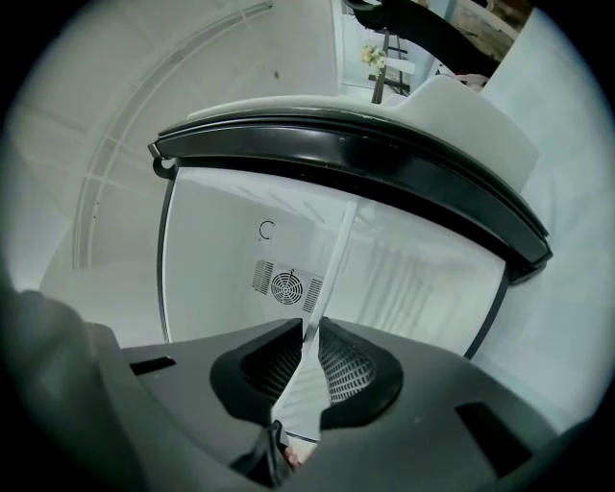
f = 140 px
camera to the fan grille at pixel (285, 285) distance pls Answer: Roughly 34.5 cm from the viewpoint.
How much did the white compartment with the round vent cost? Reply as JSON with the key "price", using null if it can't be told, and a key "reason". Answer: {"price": null, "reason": "The photo doesn't show what it cost."}
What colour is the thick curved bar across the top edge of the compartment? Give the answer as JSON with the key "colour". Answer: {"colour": "black"}
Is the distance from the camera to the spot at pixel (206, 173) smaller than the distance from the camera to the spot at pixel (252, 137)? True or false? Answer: false
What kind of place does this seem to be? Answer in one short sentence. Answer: It seems to be a white-walled indoor room, seen around an open white compartment.
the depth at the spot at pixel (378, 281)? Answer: It's roughly 29.8 cm from the lens.
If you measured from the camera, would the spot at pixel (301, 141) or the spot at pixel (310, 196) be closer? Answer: Going with the spot at pixel (301, 141).
